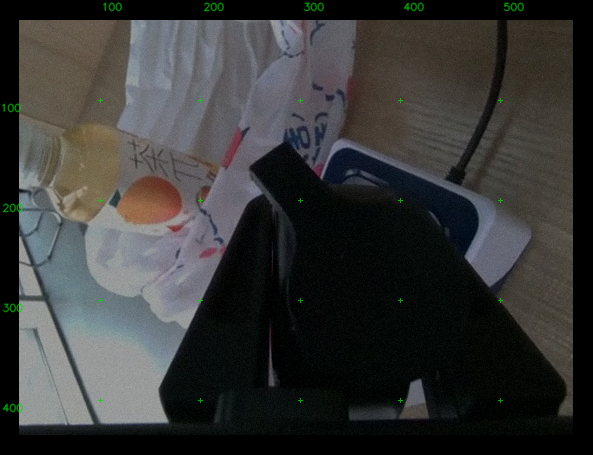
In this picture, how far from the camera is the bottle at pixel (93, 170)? approximately 23.7 cm
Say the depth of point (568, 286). approximately 17.4 cm
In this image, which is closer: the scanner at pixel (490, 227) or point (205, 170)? the scanner at pixel (490, 227)
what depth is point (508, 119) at approximately 20.8 cm
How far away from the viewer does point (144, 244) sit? approximately 29.3 cm
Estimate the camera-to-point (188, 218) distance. approximately 28.0 cm
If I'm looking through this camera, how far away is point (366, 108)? approximately 27.3 cm
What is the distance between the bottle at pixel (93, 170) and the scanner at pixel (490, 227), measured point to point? approximately 22.4 cm
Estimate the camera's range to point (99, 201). approximately 23.7 cm
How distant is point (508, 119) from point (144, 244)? approximately 25.9 cm
